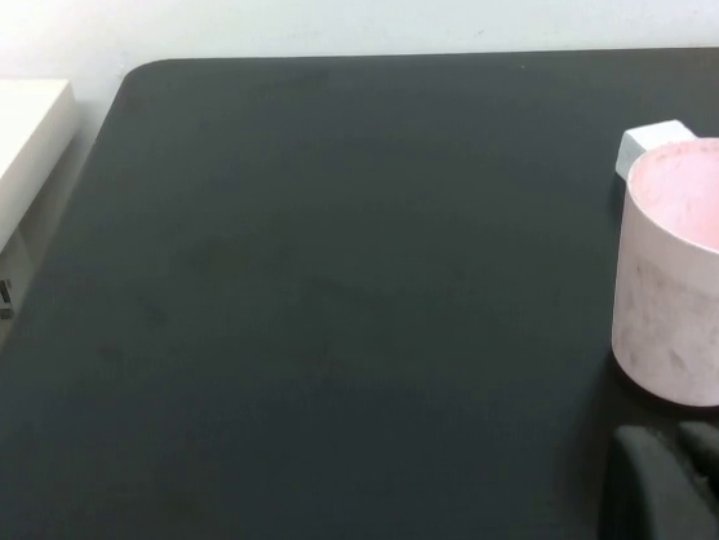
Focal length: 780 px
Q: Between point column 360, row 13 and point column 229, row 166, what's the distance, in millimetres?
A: ~187 mm
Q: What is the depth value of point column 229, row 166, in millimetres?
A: The depth is 463 mm.
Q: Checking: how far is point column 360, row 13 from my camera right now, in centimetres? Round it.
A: It's roughly 58 cm from the lens.
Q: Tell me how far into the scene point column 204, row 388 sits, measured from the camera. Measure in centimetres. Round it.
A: 32 cm from the camera.
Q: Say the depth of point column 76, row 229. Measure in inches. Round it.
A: 16 in, roughly.
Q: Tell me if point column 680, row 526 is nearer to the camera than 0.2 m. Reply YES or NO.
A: YES.
